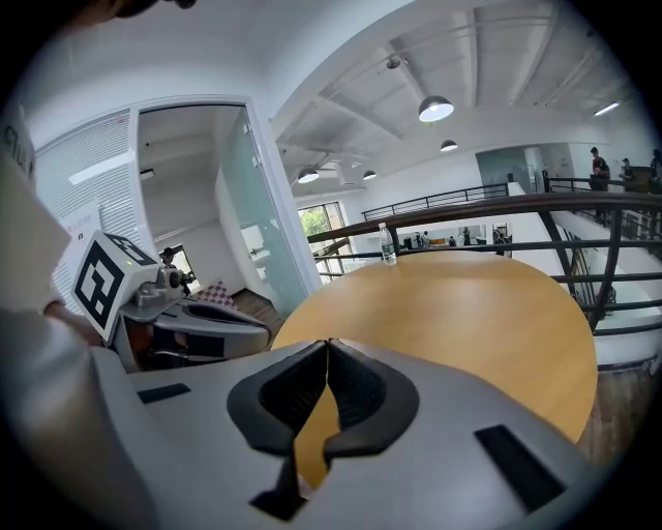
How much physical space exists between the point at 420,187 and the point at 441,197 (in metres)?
0.87

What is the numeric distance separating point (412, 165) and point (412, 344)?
6.80 metres

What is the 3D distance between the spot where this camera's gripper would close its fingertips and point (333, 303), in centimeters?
53.5

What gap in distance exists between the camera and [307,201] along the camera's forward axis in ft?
16.52

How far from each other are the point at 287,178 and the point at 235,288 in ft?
10.90

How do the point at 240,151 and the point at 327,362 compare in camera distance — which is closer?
the point at 327,362

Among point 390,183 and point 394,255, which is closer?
point 394,255

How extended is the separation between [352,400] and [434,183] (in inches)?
268.97

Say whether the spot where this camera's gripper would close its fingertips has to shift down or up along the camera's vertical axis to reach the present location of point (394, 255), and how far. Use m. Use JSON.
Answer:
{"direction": "up", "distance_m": 0.073}

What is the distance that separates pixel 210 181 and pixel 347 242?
4.58 meters

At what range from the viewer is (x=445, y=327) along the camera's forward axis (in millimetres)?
321

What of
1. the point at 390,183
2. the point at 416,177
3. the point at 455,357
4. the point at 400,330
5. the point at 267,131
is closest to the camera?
the point at 455,357

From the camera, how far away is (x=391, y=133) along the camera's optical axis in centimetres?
427.9

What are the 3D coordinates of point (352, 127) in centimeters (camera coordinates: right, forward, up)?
(61.4, 371.8, 379.5)

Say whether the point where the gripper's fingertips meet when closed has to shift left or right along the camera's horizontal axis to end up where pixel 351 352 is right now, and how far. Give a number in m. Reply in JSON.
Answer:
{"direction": "right", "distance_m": 0.018}

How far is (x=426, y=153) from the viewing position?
456.8cm

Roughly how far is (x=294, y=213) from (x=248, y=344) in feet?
4.22

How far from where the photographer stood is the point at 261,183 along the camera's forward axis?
3.956ft

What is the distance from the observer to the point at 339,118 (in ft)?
10.48

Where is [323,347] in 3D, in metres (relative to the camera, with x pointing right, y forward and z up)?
(-0.005, 0.097, -0.060)

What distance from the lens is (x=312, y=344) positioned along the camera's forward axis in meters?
0.10

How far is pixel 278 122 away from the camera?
1.20 meters

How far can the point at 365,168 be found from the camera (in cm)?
587.8

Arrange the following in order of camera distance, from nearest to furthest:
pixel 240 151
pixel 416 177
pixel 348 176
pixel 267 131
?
pixel 267 131
pixel 240 151
pixel 348 176
pixel 416 177

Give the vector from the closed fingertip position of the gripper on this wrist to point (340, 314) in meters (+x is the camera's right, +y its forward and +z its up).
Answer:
(0.042, 0.432, -0.144)

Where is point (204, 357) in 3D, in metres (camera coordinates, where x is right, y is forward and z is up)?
(-0.099, 0.089, -0.077)

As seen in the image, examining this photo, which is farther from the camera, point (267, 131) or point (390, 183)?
point (390, 183)
